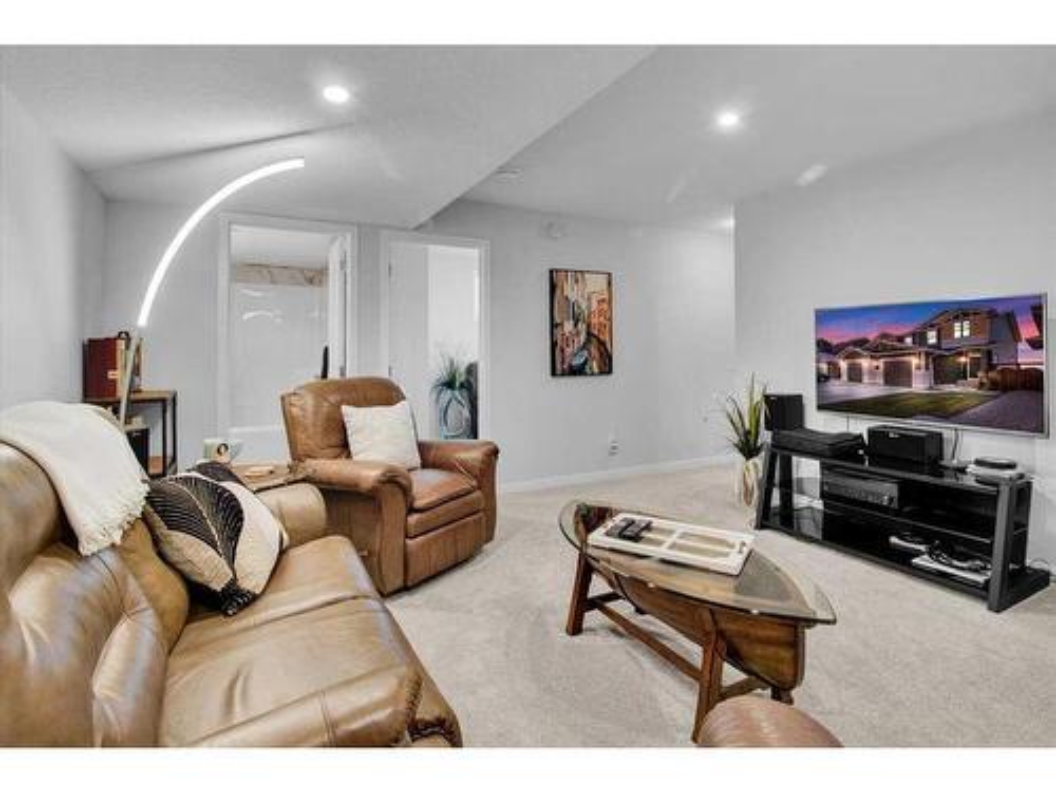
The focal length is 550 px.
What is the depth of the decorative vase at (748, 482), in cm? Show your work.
Opposite edges: (756, 457), (747, 507)
True span ≈ 37.4 cm
Apparent span = √((756 - 747)² + (507 - 457)²) = 51 px
Distance = focal length × true span / apparent span = 550 × 37.4 / 51 = 403.3 cm
